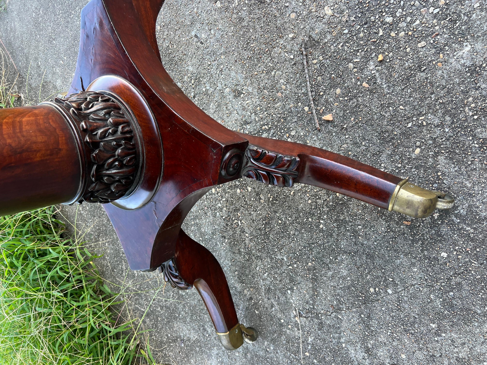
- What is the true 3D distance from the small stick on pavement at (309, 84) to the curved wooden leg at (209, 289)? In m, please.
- 0.409 meters
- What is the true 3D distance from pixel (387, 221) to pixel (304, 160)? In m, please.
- 0.231 meters
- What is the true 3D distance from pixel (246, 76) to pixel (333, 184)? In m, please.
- 0.384 meters
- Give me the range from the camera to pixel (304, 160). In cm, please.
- 59.2 centimeters
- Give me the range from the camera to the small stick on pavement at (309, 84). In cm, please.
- 80.8 centimeters
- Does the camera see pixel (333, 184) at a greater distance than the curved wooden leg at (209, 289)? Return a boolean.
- false
